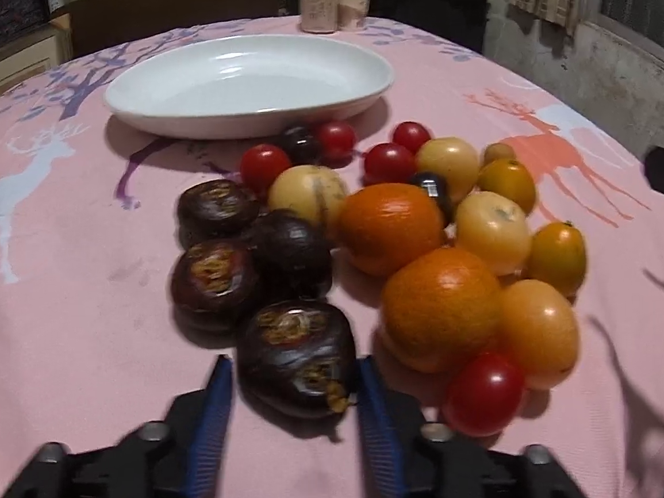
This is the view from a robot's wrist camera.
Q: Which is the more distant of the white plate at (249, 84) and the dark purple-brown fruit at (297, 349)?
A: The white plate, I'd say.
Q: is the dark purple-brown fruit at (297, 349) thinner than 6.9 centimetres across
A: yes
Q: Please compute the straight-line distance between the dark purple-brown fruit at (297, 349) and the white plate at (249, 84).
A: Just about 11.4 inches.
